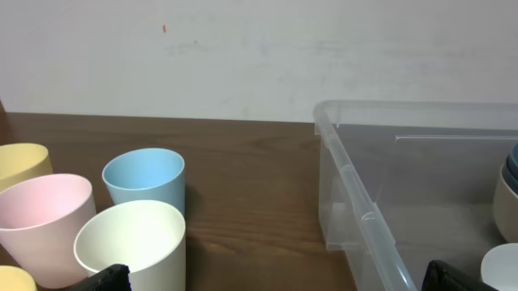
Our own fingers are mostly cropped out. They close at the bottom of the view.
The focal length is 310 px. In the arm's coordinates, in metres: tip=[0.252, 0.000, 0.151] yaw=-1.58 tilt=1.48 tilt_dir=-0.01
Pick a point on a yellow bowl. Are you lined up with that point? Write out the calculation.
Yellow bowl: pixel (1, 286)
Where the gripper would land if lowered vertically: below the image
Error right in the image ≈ -0.173 m
Error up in the image ≈ 0.065 m
Image right, in the arm's axes = (cos(yaw), sin(yaw)) = (cos(-1.58), sin(-1.58)) = (-0.009, -1.000)
Image up, in the arm's axes = (-sin(yaw), cos(yaw)) = (1.000, -0.009)
Move = error right × image right + error up × image up = -0.173 × (-0.009, -1.000) + 0.065 × (1.000, -0.009) = (0.067, 0.172) m
New position = tip + move = (0.252, 0.000) + (0.067, 0.172) = (0.319, 0.172) m
Distance to move = √(0.067² + 0.172²) = 0.185 m
Lined up (within 0.02 m)? 0.185 ≥ 0.02, so no
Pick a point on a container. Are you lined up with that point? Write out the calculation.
Container: pixel (414, 155)
Where the gripper would land if lowered vertically: below the image
Error right in the image ≈ 0.168 m
Error up in the image ≈ 0.245 m
Image right, in the arm's axes = (cos(yaw), sin(yaw)) = (cos(-1.58), sin(-1.58)) = (-0.009, -1.000)
Image up, in the arm's axes = (-sin(yaw), cos(yaw)) = (1.000, -0.009)
Move = error right × image right + error up × image up = 0.168 × (-0.009, -1.000) + 0.245 × (1.000, -0.009) = (0.243, -0.170) m
New position = tip + move = (0.252, 0.000) + (0.243, -0.170) = (0.495, -0.170) m
Distance to move = √(0.243² + (-0.170)²) = 0.297 m
Lined up (within 0.02 m)? 0.297 ≥ 0.02, so no
